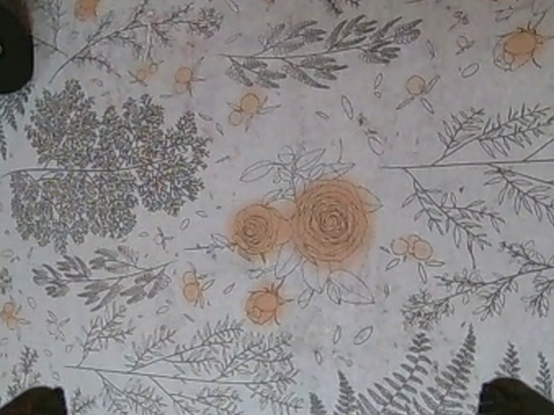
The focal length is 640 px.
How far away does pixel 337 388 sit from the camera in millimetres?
311

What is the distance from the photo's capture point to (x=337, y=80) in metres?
0.319

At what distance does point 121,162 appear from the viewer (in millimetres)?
376

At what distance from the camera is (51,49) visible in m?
0.405

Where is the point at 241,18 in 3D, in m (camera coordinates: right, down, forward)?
(-0.020, -0.103, 0.345)

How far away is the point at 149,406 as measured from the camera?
0.358 meters

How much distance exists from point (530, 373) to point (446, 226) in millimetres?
72

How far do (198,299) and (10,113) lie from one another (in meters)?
0.190

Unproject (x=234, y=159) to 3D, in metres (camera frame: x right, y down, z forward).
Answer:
(-0.023, -0.026, 0.342)

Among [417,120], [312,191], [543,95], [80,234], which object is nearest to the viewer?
[543,95]

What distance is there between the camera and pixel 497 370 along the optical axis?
28.0 centimetres

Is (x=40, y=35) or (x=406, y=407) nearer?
(x=406, y=407)

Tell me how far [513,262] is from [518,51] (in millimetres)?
93

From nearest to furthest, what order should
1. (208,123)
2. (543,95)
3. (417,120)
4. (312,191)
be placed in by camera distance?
(543,95) → (417,120) → (312,191) → (208,123)

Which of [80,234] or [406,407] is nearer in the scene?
[406,407]

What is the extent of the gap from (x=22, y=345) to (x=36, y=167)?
0.377ft

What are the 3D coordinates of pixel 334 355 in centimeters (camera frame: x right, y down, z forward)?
(2.8, 7.2, 31.3)

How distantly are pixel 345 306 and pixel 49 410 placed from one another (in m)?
0.234

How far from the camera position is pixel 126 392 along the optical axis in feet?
1.200

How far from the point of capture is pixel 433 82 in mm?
298

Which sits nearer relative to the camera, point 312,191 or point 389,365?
point 389,365

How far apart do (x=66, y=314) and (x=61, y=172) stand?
89 millimetres

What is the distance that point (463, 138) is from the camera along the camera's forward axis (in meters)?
0.291
